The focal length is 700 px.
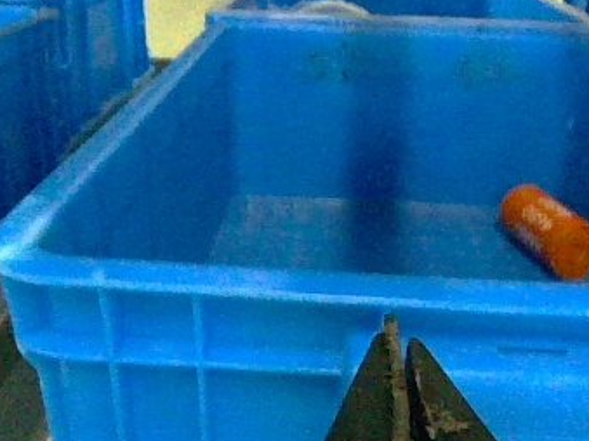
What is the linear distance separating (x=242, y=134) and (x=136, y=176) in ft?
0.901

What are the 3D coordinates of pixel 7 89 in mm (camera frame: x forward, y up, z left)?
(530, 100, 217)

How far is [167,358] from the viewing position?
0.652 ft

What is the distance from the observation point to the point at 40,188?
252 millimetres

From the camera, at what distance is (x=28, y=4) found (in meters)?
0.651

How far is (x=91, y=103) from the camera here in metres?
0.794

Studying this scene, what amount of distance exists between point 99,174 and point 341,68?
33.5 cm

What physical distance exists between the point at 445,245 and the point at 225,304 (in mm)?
378

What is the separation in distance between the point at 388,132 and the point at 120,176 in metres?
0.332

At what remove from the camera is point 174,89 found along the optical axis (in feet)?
1.278

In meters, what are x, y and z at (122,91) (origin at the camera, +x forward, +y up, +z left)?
(0.913, 0.170, 0.224)

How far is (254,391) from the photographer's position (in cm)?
20.4

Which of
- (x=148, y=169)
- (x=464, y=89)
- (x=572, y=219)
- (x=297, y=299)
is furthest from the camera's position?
(x=464, y=89)

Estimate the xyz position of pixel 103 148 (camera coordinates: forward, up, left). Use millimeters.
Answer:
(289, 30, 79)

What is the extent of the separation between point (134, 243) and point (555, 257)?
0.315 m

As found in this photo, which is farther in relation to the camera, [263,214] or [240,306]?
[263,214]

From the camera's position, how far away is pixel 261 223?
0.574 m

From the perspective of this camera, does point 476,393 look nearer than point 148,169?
Yes

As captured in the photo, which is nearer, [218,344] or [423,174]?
[218,344]

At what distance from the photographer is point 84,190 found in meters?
0.259

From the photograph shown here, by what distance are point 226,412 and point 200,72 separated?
29.6 cm

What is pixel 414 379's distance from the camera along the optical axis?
3.39 inches

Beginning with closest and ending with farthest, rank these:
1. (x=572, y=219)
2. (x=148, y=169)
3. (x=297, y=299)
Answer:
1. (x=297, y=299)
2. (x=148, y=169)
3. (x=572, y=219)
